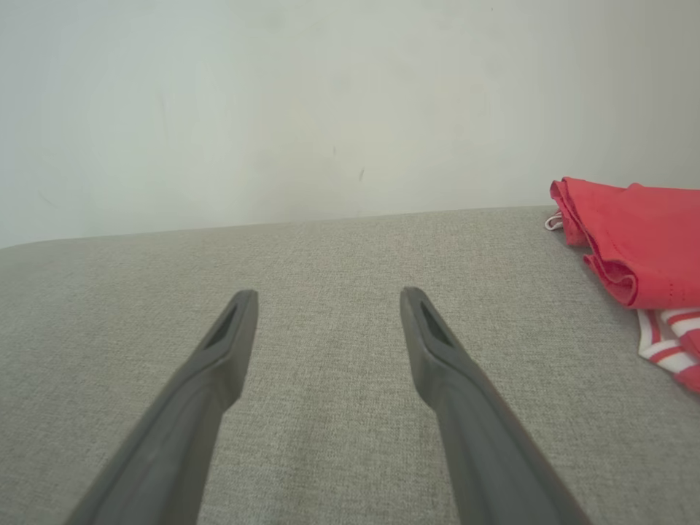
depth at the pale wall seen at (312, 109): 47.3 cm
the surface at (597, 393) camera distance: 14.7 cm
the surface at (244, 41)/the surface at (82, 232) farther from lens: the surface at (82, 232)
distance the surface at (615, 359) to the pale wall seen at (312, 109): 43.1 cm
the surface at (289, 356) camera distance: 18.9 cm
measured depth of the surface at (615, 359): 16.1 cm
